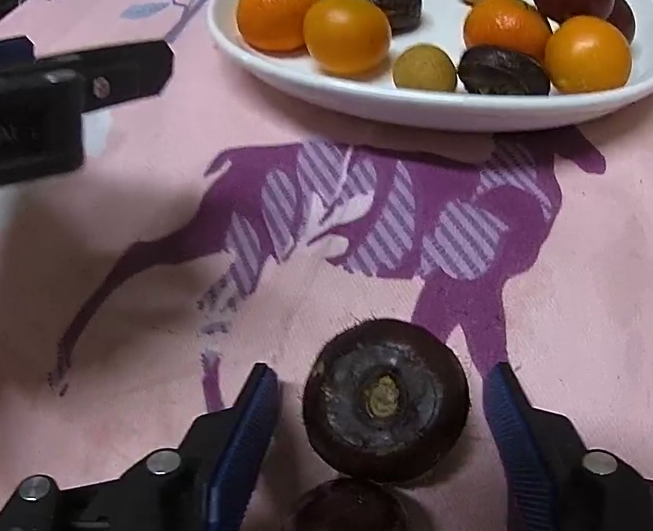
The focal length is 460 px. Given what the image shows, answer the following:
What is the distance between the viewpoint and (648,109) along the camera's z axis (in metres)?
0.171

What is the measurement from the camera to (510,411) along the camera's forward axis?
0.306 ft

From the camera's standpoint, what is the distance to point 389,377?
10.8 cm

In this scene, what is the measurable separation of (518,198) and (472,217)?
2.2cm

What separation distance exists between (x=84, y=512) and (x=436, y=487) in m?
0.085

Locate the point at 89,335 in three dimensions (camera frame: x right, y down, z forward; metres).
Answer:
(-0.087, 0.025, 0.152)

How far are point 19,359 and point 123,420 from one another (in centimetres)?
5.9

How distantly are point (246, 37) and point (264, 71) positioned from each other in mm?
59

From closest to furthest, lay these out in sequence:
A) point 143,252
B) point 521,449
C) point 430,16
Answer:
point 521,449, point 143,252, point 430,16

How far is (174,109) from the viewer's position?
0.217 meters

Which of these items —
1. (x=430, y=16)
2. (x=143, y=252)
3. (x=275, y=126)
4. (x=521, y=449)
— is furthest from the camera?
(x=430, y=16)

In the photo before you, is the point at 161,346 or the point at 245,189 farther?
the point at 245,189

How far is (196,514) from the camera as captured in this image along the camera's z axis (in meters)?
0.070

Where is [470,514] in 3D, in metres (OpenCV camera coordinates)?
(0.035, 0.064, 0.103)

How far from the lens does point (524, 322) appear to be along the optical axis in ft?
0.428

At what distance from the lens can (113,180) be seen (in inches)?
7.75

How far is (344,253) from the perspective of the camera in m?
0.156

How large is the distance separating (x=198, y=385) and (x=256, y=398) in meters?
0.038

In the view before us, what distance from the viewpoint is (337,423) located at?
10.6cm

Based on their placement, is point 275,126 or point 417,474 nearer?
point 417,474

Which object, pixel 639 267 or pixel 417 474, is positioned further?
pixel 639 267

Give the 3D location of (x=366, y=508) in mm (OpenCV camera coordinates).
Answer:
(7, 53, 90)

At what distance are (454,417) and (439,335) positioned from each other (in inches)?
1.42
